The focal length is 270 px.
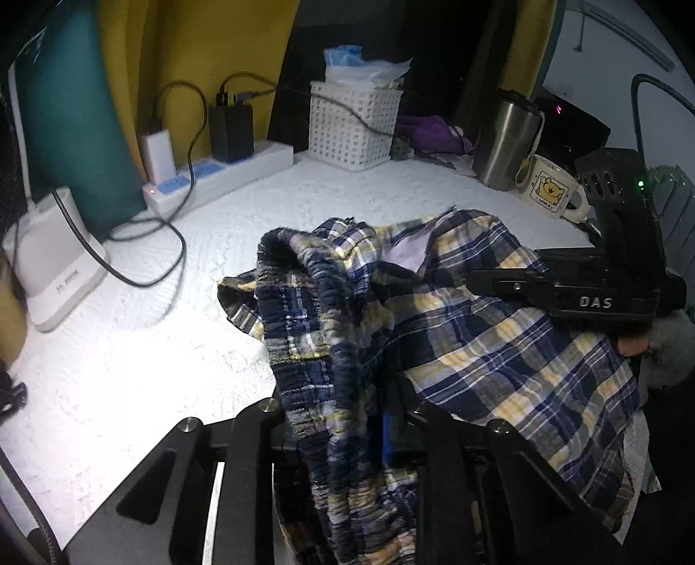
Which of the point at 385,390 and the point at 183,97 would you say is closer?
the point at 385,390

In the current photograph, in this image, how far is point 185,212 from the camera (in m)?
0.228

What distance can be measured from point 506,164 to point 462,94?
0.413 metres

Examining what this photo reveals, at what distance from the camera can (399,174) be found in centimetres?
34.1

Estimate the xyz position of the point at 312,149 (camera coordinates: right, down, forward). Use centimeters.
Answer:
(-4.9, -19.6, 34.2)

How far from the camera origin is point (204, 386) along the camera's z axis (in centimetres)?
12.3

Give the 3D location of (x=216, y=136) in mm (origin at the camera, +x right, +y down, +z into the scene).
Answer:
(-145, -169, 239)

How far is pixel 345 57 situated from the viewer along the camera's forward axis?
221 mm

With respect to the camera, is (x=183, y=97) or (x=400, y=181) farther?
(x=400, y=181)

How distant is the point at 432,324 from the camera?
0.148 meters

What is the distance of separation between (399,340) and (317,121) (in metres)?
0.310

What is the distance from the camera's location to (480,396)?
0.116m

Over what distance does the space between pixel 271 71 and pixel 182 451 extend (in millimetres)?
361

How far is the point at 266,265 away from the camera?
8.8cm

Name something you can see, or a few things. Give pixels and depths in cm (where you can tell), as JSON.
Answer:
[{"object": "trailing black cable", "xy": [184, 250]}, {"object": "white lattice basket", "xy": [352, 126], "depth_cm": 28.5}, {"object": "white textured bench", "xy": [152, 347], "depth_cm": 13.1}, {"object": "steel tumbler", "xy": [504, 139], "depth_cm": 30.6}, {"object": "white power strip", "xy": [216, 173], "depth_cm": 24.2}, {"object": "plaid pants", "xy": [456, 330], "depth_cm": 14.8}]

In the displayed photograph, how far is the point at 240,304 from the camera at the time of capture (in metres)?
0.132

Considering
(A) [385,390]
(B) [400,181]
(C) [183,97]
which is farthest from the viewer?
(B) [400,181]

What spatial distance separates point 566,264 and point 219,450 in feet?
0.805
